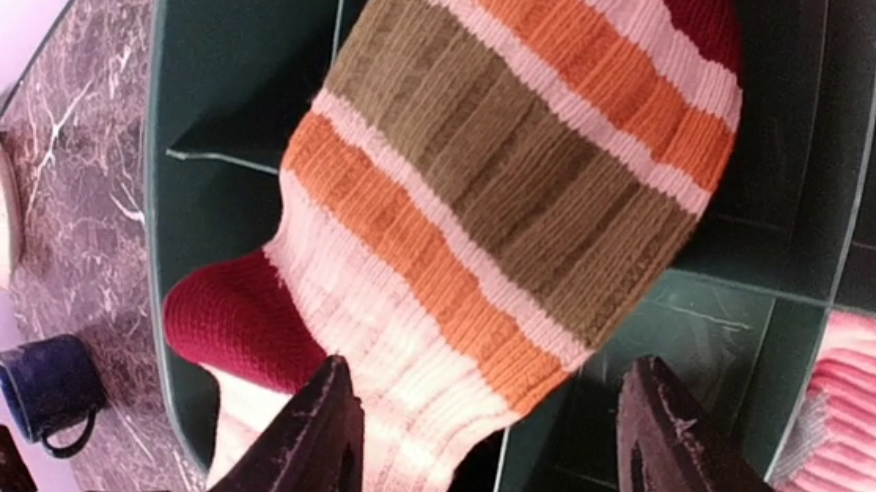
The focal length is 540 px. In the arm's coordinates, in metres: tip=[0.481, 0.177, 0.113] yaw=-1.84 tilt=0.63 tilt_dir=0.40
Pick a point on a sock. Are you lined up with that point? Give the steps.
Sock: pixel (505, 157)
Going straight down, the gripper lands at: (541, 327)
Offset right in the image ≈ -0.011 m
Offset up in the image ≈ 0.031 m
Image right, in the arm's axes = (cos(yaw), sin(yaw)) = (cos(-1.84), sin(-1.84)) = (-0.266, -0.964)
Image up, in the arm's axes = (-sin(yaw), cos(yaw)) = (0.964, -0.266)
Move = offset right × image right + offset up × image up = -0.011 × (-0.266, -0.964) + 0.031 × (0.964, -0.266) = (0.033, 0.002) m
Target = tip + move = (0.481, 0.177) + (0.033, 0.002) = (0.514, 0.179) m
Length of the move = √(0.033² + 0.002²) = 0.033 m
Lined up (within 0.02 m)? 0.033 ≥ 0.02, so no
